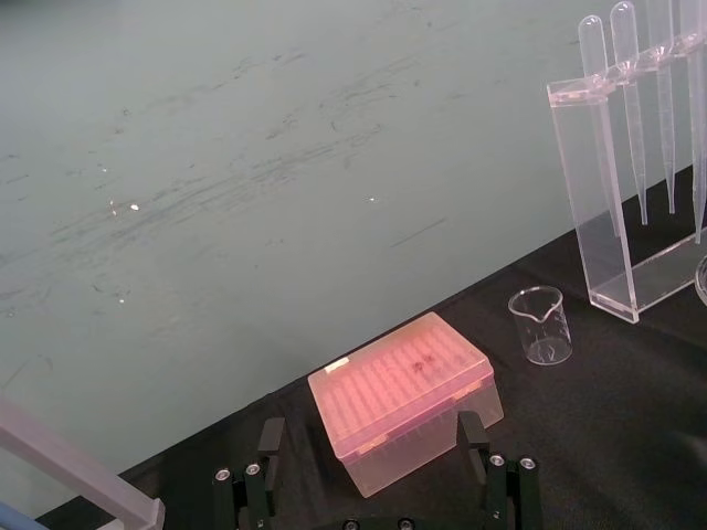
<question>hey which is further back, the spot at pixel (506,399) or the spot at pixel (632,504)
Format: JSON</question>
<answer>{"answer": "spot at pixel (506,399)"}</answer>
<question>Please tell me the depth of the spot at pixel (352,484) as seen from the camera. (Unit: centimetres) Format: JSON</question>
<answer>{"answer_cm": 31.1}</answer>
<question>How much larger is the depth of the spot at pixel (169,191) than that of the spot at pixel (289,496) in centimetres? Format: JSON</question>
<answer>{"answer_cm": 25.8}</answer>
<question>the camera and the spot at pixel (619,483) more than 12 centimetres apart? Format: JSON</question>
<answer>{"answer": true}</answer>
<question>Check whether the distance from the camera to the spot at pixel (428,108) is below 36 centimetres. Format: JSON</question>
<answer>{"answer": false}</answer>
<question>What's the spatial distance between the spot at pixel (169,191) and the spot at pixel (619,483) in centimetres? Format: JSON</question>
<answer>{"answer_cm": 57.0}</answer>
